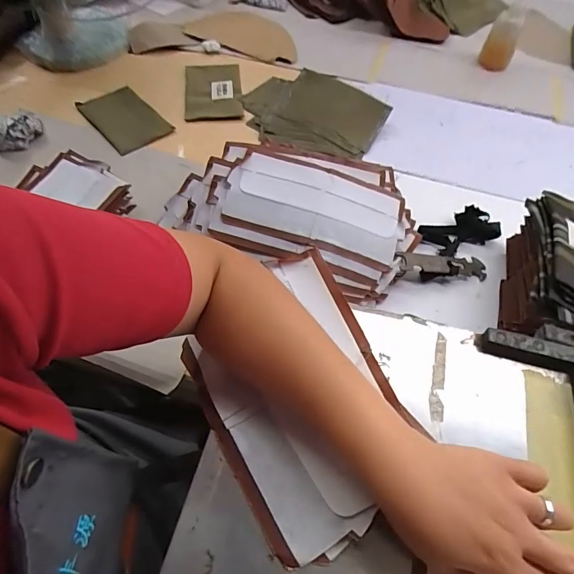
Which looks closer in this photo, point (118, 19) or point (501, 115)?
point (501, 115)

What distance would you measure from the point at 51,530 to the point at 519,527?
0.885 ft

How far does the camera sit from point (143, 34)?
0.90 metres

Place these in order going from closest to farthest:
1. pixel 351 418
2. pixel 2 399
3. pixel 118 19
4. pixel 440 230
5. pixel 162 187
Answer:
1. pixel 2 399
2. pixel 351 418
3. pixel 440 230
4. pixel 162 187
5. pixel 118 19

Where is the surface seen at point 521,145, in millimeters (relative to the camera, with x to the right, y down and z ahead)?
(413, -248, 701)

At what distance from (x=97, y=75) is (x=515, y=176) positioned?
0.84 meters

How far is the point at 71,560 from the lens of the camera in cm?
22.9

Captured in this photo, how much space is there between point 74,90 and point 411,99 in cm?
68.2

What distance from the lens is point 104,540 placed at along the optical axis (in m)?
0.26

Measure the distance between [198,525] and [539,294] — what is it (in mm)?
392

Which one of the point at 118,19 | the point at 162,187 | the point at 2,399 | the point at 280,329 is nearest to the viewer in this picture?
the point at 2,399

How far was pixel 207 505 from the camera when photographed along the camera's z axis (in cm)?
28.7

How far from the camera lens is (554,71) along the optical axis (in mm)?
855

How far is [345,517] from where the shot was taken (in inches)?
10.99

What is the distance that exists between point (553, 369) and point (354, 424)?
0.20 meters

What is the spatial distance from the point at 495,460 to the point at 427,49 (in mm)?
951

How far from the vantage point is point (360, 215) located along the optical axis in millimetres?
541

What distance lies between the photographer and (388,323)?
1.211 feet

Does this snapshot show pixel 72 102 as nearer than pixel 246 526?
No

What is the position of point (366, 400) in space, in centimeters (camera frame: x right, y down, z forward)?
(5.4, 7.7, 27.0)

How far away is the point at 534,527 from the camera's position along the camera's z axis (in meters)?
0.24

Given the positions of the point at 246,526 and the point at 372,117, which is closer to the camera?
the point at 246,526

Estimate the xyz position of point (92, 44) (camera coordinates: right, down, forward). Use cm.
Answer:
(-41.8, -52.2, 85.7)
